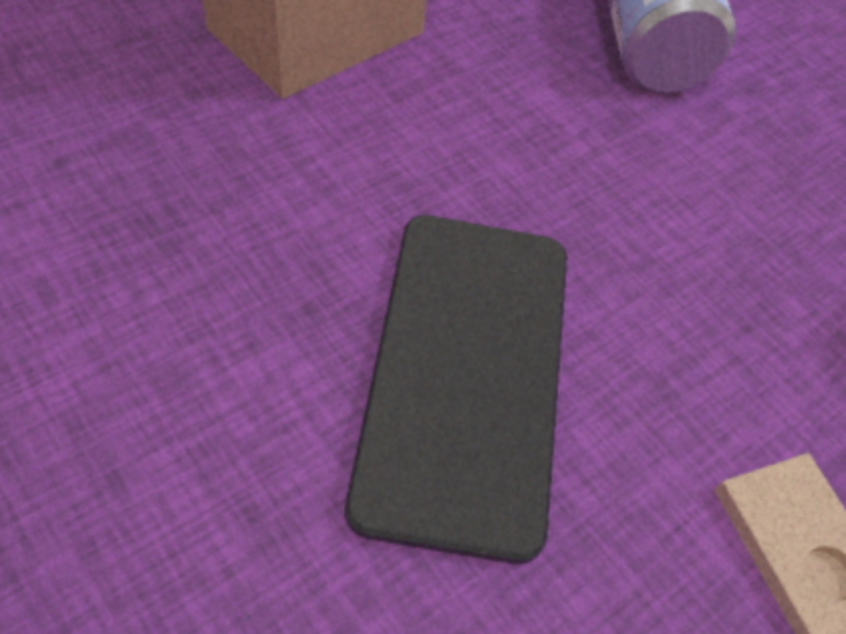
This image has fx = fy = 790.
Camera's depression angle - 54°
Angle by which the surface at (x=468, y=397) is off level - 0°
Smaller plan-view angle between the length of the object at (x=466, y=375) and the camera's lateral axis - 81°
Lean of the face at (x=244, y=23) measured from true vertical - 0°
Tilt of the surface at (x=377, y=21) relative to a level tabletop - 90°
